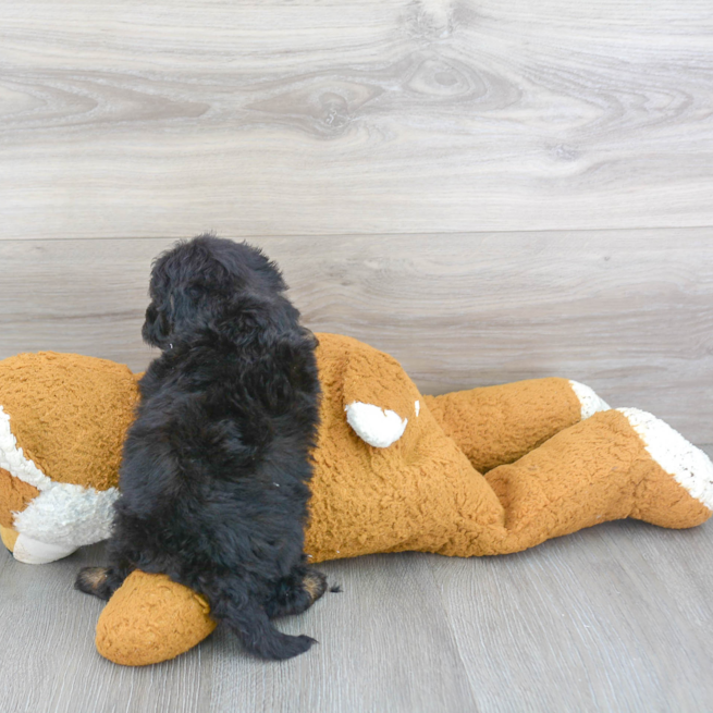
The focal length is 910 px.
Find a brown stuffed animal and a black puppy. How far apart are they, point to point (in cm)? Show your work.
Brown stuffed animal: at (357, 470), depth ≈ 71.6 cm
Black puppy: at (222, 444), depth ≈ 64.3 cm
Gap across the image ≈ 11.0 cm
Depth gap = 71.6 − 64.3 = 7.3 cm
Straight-line distance = √(gap across the image² + depth gap²) = √(11.0² + 7.3²) = 13.2 cm
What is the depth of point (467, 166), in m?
0.827
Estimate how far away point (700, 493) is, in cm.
75.3
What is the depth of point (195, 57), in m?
0.808
